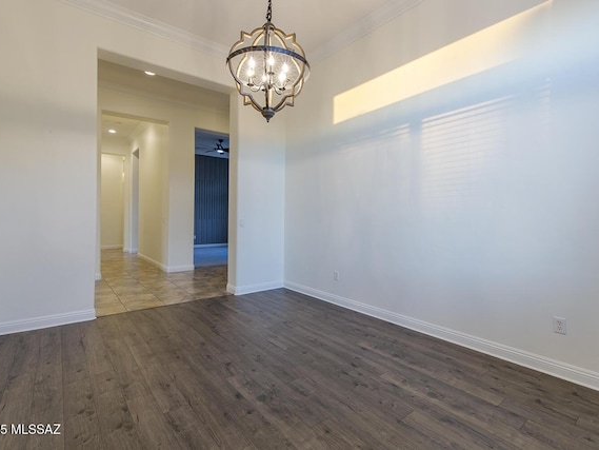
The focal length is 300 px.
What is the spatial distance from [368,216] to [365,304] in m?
1.11

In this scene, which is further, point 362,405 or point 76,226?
point 76,226

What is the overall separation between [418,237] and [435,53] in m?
1.91

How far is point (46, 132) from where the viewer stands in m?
3.16

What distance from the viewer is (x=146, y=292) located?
4.65 m

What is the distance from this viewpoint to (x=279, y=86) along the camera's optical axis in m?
2.40

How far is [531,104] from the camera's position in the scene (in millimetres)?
2404

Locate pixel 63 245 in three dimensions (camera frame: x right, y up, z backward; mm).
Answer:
(-2566, -218, -3274)

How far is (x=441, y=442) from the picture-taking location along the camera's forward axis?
162 cm

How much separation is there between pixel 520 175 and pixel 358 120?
77.8 inches

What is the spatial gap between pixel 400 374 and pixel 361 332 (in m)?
0.86

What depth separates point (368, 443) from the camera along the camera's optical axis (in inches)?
63.3

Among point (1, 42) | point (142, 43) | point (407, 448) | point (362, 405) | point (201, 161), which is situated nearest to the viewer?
point (407, 448)

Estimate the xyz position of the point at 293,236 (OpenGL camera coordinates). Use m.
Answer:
(-0.10, -0.19, -4.91)

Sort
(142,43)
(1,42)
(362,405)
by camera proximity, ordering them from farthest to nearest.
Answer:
1. (142,43)
2. (1,42)
3. (362,405)

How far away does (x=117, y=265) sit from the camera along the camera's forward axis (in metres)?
6.96

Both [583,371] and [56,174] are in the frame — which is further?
[56,174]

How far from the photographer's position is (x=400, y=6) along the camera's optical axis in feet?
10.7

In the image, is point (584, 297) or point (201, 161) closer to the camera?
point (584, 297)

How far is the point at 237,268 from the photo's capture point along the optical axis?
4.59 m

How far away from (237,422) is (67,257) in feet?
9.10

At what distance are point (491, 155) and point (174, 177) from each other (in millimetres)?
5817

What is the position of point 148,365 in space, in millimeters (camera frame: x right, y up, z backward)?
(-1222, -1139, -2433)
